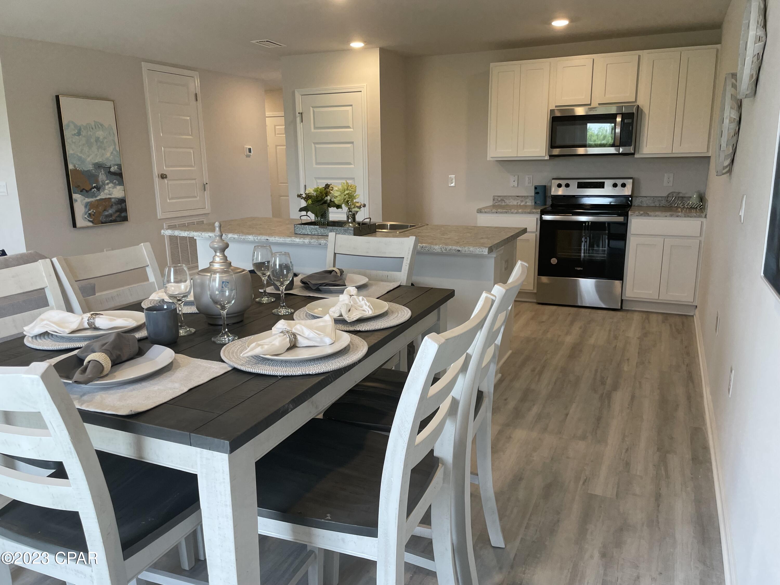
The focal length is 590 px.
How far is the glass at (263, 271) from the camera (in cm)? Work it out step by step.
Edge pixels: (261, 244), (264, 303)
Physical size ≈ 21.1 cm
Apparent size = √((264 - 261)² + (303 - 244)²) = 59 px
Distance from the camera = focal length · physical size / apparent size = 590 · 21.1 / 59 = 211.0 cm
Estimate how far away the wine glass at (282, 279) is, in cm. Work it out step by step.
Edge pixels: (281, 252), (281, 315)
Physical size ≈ 21.9 cm
Apparent size = 315 - 252 = 63 px
Distance from the camera = focal length · physical size / apparent size = 590 · 21.9 / 63 = 205.1 cm
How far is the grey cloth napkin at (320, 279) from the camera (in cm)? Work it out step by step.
Edge pixels: (300, 280), (345, 283)
Physical size ≈ 18.7 cm
Apparent size = √((345 - 300)² + (283 - 280)²) = 45 px
Distance from the camera = focal length · physical size / apparent size = 590 · 18.7 / 45 = 245.2 cm
